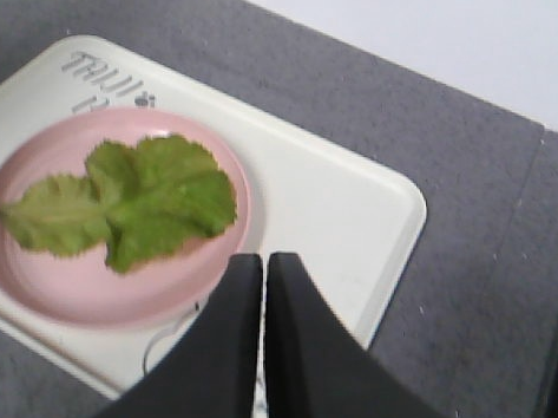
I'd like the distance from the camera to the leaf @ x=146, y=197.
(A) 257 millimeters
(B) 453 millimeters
B
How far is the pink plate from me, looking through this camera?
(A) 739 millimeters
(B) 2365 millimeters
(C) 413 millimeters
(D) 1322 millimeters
C
